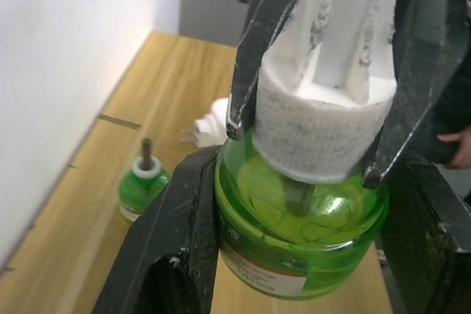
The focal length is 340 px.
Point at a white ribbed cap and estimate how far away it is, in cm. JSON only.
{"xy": [328, 83], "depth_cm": 5.7}
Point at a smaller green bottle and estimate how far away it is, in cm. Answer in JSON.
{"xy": [146, 178], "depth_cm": 26.4}
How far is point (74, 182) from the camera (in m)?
0.320
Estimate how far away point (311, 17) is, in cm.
5.6
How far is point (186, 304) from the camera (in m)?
0.061
